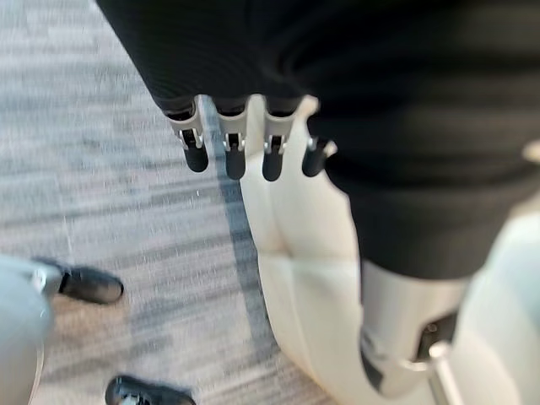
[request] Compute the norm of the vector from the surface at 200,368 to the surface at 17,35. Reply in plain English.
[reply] approx 80.3 centimeters
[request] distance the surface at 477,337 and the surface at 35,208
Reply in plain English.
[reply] I get 71.6 centimeters.
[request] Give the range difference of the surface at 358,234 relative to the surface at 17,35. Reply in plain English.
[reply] Looks like -46.5 centimeters.
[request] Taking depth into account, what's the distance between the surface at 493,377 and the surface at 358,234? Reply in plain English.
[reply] I'd say 25.4 centimeters.
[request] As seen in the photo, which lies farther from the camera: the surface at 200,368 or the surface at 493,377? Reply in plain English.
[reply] The surface at 200,368 sits farther back.
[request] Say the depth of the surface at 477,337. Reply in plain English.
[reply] 22.7 centimeters or so.
